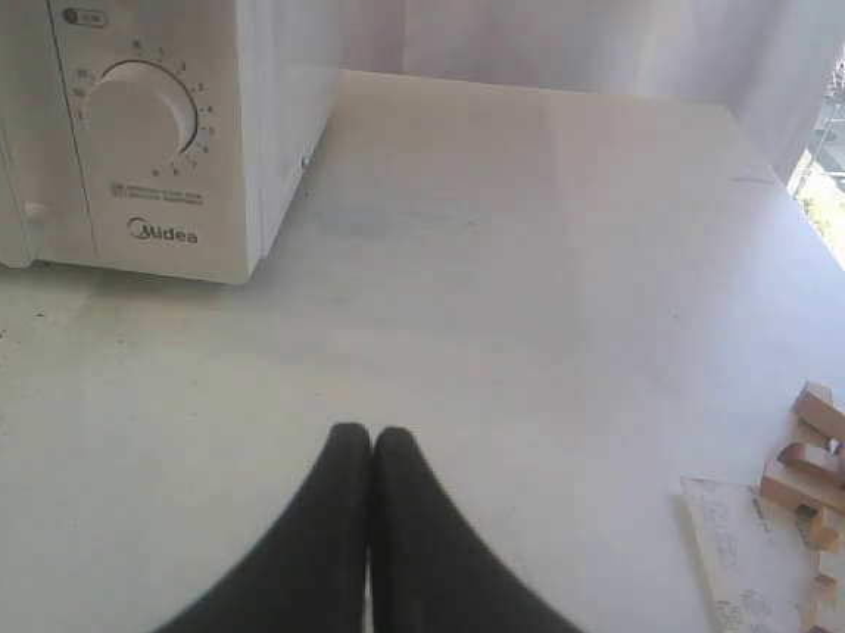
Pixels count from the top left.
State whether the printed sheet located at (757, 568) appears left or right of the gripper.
right
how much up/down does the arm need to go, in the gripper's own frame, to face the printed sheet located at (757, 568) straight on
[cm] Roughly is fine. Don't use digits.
twelve centimetres down
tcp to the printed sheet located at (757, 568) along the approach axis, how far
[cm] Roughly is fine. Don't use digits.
twelve centimetres
